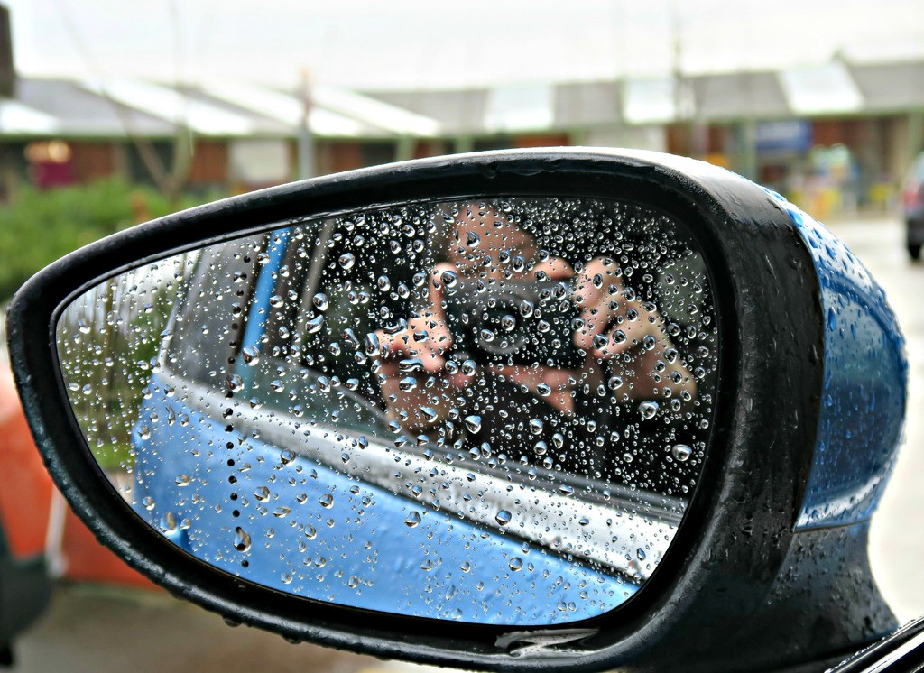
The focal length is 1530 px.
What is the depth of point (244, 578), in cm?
41.8
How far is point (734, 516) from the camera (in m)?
0.338
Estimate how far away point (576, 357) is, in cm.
37.6
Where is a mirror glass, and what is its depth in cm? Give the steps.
Position in the image: (413, 405)
Endpoints: (71, 401), (708, 405)
Apparent span = √((708 − 71)² + (405 − 401)²) = 637 px
True span ≈ 16.5 cm
Distance from the camera = focal length × true span ÷ apparent span = 1530 × 16.5 ÷ 637 = 39.6 cm
